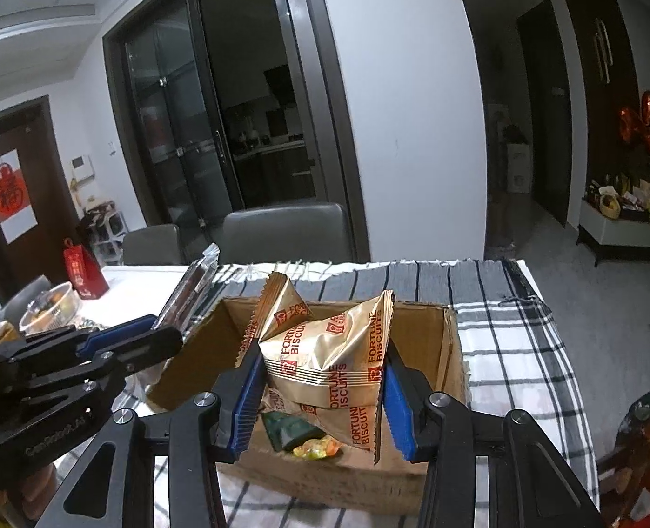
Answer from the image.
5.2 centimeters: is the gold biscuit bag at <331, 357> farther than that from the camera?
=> Yes
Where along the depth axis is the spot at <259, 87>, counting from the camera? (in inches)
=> 121.9 inches
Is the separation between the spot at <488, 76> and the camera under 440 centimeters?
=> Yes
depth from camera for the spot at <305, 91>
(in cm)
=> 133.5 centimeters
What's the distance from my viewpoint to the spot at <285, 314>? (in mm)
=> 121 millimeters
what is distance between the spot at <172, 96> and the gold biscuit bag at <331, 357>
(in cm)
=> 190.6 centimeters
